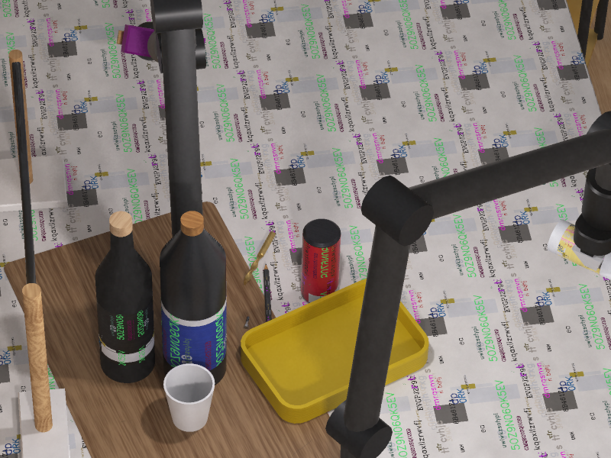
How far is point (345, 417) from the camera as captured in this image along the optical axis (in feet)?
11.184

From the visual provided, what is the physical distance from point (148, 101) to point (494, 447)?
31.70 inches

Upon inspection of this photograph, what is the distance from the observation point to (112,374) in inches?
145.71

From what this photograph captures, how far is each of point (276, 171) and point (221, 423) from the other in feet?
1.540

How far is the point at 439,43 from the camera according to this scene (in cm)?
414.9

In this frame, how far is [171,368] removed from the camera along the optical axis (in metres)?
3.683

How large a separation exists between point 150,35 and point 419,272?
513 mm

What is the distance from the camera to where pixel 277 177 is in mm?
3962

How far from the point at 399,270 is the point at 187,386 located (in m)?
0.556

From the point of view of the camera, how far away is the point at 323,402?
3.660m

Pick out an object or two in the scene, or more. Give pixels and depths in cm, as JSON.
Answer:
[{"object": "cup", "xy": [189, 395], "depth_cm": 367.3}, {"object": "can", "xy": [320, 259], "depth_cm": 372.4}]

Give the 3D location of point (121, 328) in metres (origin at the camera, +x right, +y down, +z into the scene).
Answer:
(-0.247, 0.134, 3.616)

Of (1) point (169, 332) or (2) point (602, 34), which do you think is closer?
(1) point (169, 332)

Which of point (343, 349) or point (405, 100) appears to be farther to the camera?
point (405, 100)

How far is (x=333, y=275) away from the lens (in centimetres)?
376.2

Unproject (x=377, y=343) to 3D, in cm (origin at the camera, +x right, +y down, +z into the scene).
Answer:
(8.8, 14.0, 329.0)

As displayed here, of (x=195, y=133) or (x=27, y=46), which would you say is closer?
(x=195, y=133)

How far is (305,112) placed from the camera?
13.283ft
